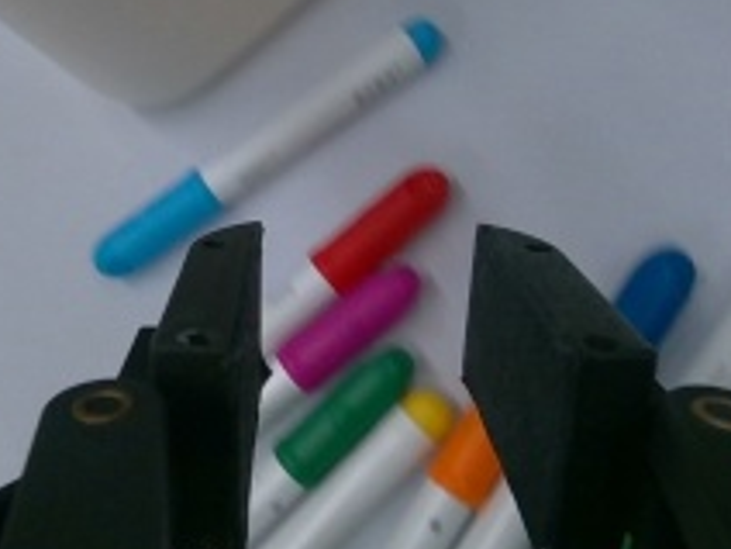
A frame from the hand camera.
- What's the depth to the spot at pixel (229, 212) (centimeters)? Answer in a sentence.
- The estimated depth of the spot at pixel (229, 212) from the camera is 25 cm.
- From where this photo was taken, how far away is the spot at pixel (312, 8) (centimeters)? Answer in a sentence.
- The spot at pixel (312, 8) appears at a camera distance of 26 cm.
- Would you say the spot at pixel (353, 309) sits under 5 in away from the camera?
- nope
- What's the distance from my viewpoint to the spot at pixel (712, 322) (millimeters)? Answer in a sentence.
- From where the picture was taken, the spot at pixel (712, 322) is about 217 mm away.
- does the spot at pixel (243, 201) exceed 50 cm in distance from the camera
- nope
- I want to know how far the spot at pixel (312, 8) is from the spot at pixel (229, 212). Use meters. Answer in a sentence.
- Taking depth into account, the spot at pixel (312, 8) and the spot at pixel (229, 212) are 0.08 m apart.
